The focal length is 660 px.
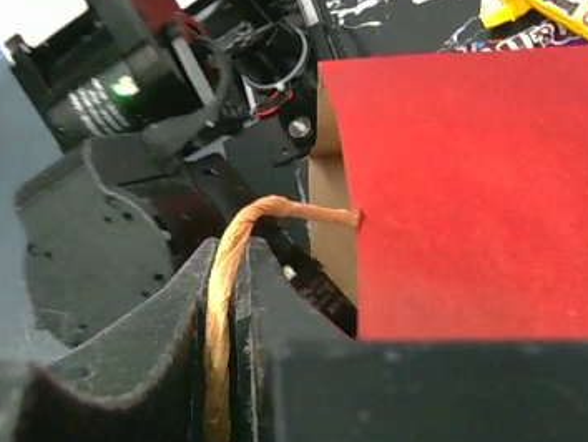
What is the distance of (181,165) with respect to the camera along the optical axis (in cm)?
26.0

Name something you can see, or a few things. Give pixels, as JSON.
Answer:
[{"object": "cord handle", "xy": [273, 210]}]

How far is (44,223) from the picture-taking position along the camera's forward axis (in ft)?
0.687

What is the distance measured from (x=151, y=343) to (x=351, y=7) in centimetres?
53.9

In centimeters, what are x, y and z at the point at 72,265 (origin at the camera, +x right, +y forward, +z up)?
(-7.2, 21.0, -1.4)

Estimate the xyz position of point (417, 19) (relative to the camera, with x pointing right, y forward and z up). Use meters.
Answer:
(0.103, 0.539, 0.169)

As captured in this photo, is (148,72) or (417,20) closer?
(148,72)

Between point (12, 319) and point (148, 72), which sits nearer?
point (148, 72)

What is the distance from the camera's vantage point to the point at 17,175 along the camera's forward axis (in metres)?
0.733

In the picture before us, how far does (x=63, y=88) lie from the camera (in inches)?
10.96

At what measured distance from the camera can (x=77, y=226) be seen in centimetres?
20.6

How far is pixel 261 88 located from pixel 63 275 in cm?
38.5

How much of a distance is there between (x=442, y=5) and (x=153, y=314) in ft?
1.621

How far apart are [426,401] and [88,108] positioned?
26.5 centimetres

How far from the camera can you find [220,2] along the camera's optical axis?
46.3 centimetres

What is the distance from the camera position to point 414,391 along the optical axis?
0.126ft

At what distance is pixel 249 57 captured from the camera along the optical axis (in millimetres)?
536

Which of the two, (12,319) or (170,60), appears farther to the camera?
(12,319)
